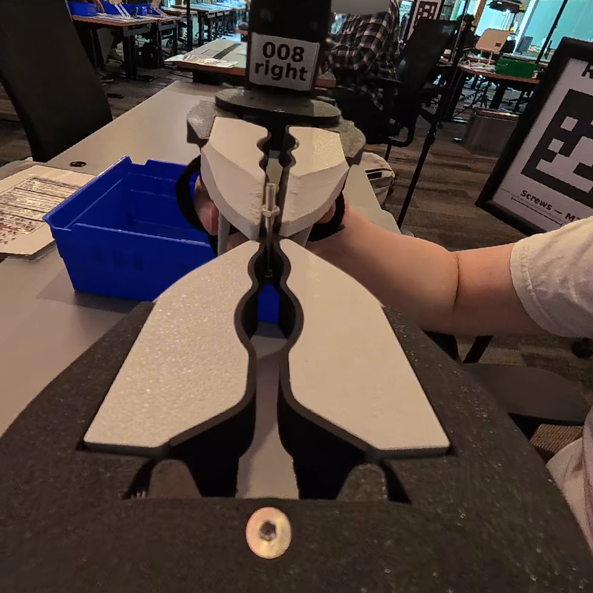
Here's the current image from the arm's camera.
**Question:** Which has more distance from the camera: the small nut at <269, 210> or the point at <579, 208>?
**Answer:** Farther: the point at <579, 208>

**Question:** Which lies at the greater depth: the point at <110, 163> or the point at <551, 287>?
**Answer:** The point at <110, 163> is the farther one.

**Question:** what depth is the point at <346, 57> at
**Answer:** 1817 millimetres from the camera.

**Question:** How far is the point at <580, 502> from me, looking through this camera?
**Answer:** I'd say 403 millimetres.

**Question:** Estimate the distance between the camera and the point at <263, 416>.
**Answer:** Close to 359 millimetres.

